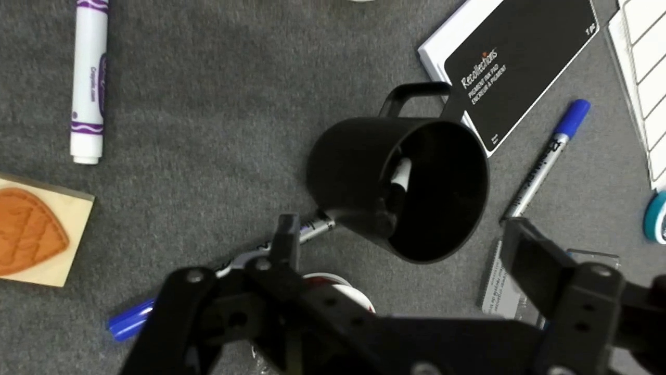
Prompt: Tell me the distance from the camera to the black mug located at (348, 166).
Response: approx. 22.2 centimetres

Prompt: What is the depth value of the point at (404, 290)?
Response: approx. 35.1 centimetres

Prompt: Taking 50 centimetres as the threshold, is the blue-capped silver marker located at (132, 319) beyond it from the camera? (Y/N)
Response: N

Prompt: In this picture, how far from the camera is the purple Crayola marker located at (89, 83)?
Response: approx. 20.6 centimetres

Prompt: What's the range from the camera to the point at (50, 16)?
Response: approx. 20.3 centimetres

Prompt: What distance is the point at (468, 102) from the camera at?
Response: approx. 32.5 centimetres

